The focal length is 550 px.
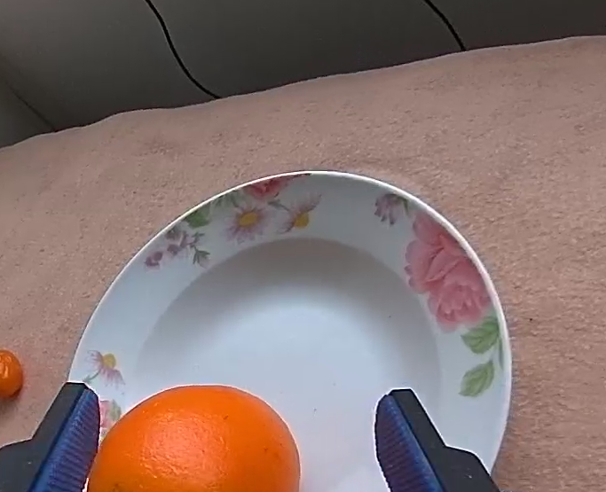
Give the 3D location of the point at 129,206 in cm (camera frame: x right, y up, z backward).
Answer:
(-10.5, 2.4, -31.9)

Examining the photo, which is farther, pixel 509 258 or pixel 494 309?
pixel 509 258

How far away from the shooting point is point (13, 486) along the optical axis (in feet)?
0.25

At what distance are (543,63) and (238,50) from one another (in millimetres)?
294

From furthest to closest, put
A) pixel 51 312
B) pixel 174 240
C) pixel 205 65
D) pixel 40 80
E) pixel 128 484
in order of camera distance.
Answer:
pixel 40 80, pixel 205 65, pixel 51 312, pixel 174 240, pixel 128 484

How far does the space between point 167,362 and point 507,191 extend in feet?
0.55

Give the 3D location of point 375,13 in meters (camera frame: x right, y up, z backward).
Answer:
(0.062, 0.184, -0.407)

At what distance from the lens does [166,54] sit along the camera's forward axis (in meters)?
0.49

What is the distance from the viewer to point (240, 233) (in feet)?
0.79

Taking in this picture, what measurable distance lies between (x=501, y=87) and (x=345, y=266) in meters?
0.13

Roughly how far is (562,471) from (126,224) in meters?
0.26

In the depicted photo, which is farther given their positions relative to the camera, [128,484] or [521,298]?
[521,298]

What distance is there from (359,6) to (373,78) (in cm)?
14.2

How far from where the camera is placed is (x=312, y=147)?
28.5 cm

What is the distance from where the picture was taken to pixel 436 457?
8.7 centimetres

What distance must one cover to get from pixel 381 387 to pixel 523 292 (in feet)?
0.21

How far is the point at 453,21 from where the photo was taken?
1.303 feet

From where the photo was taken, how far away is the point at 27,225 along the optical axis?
35.6 centimetres

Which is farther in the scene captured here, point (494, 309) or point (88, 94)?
point (88, 94)

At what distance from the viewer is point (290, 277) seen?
9.15 inches

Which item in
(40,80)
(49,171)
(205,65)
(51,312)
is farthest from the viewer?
(40,80)

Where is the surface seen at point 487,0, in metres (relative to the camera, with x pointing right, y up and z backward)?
(0.146, 0.187, -0.374)

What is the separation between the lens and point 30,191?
14.97 inches
